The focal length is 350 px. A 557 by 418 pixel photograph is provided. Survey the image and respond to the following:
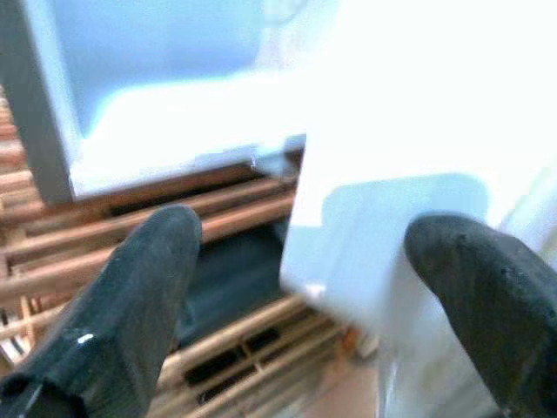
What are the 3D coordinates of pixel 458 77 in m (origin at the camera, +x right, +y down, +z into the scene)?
(0.046, -0.032, 0.090)

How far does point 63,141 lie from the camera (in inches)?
9.79

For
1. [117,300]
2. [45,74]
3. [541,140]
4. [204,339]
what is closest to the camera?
[117,300]

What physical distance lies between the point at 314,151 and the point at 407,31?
4.2cm

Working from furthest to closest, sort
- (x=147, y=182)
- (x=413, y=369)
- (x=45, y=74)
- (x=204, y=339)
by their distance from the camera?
(x=204, y=339) > (x=147, y=182) > (x=45, y=74) > (x=413, y=369)

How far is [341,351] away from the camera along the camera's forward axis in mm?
863

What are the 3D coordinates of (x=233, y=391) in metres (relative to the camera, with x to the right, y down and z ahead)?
(-0.072, 0.296, 0.559)

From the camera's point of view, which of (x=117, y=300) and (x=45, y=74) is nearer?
(x=117, y=300)

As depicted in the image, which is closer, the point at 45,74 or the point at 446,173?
the point at 446,173

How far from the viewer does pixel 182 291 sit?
0.09 m

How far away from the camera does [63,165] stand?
0.26m

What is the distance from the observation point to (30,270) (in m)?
0.23

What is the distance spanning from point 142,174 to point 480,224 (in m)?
0.26

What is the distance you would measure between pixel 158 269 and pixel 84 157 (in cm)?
24.0

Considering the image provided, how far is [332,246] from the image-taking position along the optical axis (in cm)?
12.1

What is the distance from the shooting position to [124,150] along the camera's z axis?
0.29 metres

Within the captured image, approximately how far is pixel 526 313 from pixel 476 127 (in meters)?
0.05

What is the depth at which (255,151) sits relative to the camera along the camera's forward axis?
0.33 meters

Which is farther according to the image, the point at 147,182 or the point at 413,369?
the point at 147,182

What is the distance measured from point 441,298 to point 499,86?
0.05 m

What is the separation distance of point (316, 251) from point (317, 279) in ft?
0.04

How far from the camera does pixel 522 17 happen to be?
0.08 m

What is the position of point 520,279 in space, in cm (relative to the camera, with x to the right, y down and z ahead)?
(4.4, 1.4, 6.4)
